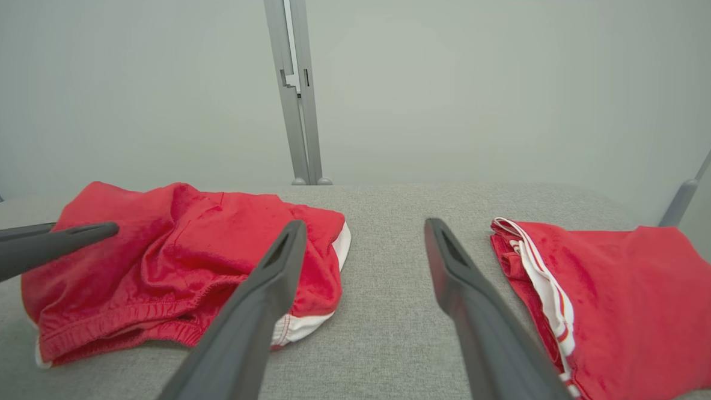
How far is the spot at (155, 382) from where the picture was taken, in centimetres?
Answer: Approximately 20.1 cm.
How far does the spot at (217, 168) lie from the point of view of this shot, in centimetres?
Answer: Approximately 78.0 cm.
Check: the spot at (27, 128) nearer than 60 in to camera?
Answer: Yes.
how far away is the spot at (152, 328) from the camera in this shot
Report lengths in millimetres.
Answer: Approximately 219 mm.
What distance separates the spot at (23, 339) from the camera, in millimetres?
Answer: Approximately 229 mm.
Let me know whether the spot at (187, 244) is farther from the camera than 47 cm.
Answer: No.
